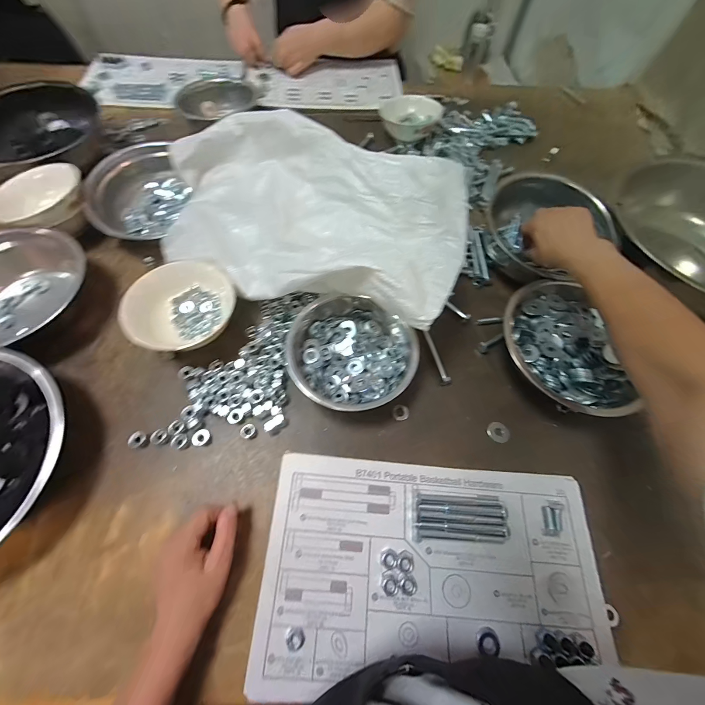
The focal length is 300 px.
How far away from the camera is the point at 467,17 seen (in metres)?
1.356

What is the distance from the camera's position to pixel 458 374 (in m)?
0.482

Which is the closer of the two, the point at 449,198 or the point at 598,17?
the point at 449,198

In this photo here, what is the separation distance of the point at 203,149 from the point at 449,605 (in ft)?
2.484

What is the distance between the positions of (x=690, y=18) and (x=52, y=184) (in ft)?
4.520

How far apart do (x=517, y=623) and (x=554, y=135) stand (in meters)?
1.004

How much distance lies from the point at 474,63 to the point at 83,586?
1908mm

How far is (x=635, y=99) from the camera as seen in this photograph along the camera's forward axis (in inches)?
34.20

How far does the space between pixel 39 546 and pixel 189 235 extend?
44.2 centimetres

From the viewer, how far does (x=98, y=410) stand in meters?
0.417

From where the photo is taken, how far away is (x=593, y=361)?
463mm

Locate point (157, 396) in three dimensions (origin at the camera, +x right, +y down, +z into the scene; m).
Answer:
(-0.281, 0.063, 0.436)

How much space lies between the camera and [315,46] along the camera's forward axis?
2.470ft

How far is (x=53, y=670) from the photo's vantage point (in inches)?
11.78

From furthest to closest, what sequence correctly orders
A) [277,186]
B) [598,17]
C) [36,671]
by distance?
[598,17] > [277,186] > [36,671]

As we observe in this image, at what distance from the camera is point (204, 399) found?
42.1cm

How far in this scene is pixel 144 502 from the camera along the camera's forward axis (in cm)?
37.4

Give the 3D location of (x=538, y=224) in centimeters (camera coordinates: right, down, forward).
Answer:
(28.3, -19.4, 46.0)

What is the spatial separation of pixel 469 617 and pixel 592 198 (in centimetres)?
66.7

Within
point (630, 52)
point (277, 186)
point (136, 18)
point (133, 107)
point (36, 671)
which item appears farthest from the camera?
point (136, 18)

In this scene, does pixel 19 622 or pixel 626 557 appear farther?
pixel 626 557

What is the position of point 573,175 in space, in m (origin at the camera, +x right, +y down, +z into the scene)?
(0.518, -0.414, 0.709)

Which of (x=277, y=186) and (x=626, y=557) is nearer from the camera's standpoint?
(x=626, y=557)
